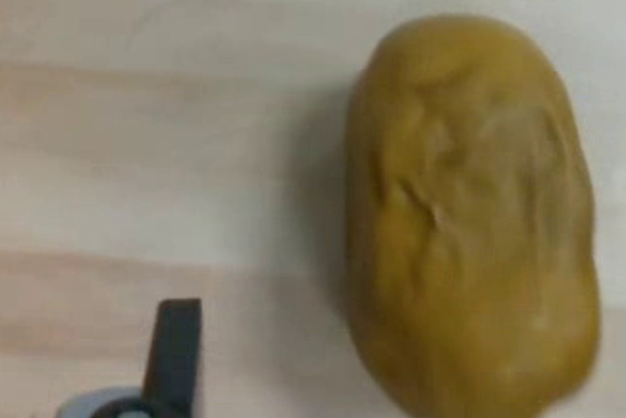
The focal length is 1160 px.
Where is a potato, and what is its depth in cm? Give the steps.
Location: (470, 299)
Edge pixels: (347, 226), (592, 226)
Apparent span = 592 - 347 = 245 px
Physical span ≈ 5.1 cm
Distance from the camera = focal length × physical span / apparent span = 1160 × 5.1 / 245 = 24.1 cm
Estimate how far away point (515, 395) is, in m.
0.235
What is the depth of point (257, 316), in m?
0.286
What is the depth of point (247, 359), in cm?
28.3
